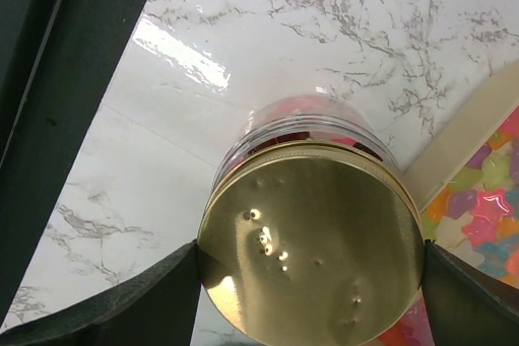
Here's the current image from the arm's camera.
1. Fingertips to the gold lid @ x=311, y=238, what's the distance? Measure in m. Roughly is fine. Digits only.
0.02
